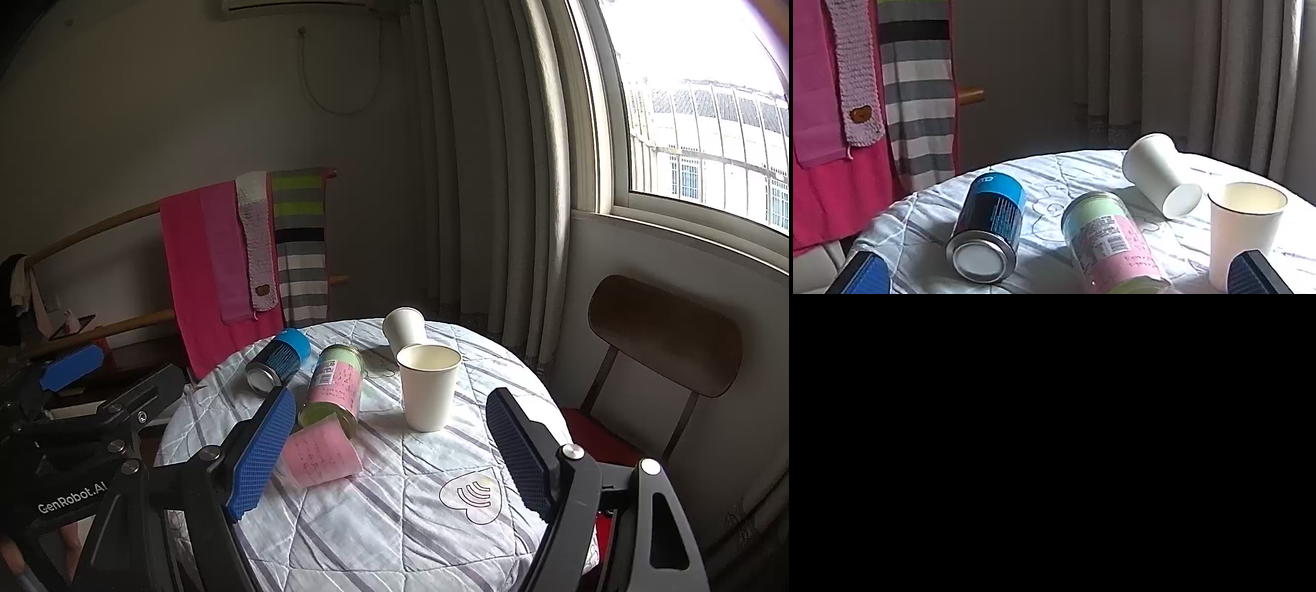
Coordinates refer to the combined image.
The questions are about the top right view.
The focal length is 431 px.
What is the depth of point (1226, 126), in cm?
100.0
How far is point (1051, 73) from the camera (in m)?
1.715
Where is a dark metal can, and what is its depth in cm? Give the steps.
Location: (988, 229)
Edge pixels: (958, 216), (1019, 240)
Apparent size = √((1019 − 958)² + (240 − 216)²) = 66 px
Physical size ≈ 6.2 cm
Depth = focal length × physical size ÷ apparent size = 431 × 6.2 ÷ 66 = 40.5 cm
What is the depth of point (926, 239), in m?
0.445
